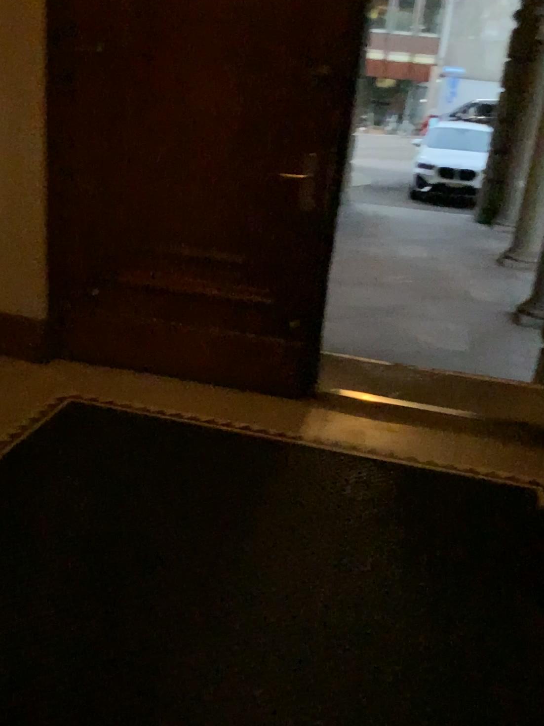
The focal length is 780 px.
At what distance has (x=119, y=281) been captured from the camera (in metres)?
3.75

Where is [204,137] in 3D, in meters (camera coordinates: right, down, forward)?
(-0.30, -1.00, 3.45)

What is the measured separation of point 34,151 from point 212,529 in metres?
2.03

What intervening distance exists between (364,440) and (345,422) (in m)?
0.18

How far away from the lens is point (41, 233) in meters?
3.70

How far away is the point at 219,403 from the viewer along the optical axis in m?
3.58

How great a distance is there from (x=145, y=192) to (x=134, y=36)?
0.66m

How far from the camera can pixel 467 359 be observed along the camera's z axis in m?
4.48

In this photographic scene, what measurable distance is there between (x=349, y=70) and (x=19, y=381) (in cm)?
198

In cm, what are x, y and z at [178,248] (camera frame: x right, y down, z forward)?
(-44, -54, 365)

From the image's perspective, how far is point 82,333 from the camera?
3850mm

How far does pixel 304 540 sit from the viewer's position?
8.55 feet

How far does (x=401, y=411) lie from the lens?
12.0 ft

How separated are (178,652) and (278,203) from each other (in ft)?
6.77

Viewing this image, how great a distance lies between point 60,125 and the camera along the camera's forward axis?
356 cm

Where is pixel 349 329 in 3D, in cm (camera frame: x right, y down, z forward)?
(46, -20, 470)

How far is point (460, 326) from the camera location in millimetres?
4989

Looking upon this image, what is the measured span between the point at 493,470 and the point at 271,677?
1564 mm
